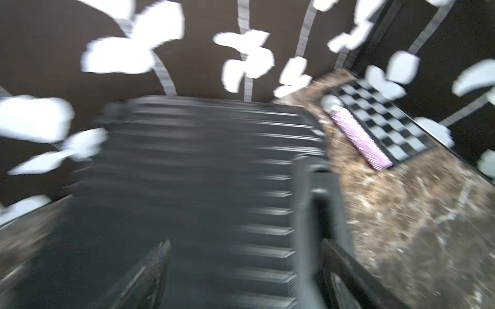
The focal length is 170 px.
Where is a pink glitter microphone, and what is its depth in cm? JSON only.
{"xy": [353, 130], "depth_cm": 48.3}
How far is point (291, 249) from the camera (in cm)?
18.2
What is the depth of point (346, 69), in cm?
67.1
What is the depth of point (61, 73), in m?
0.276
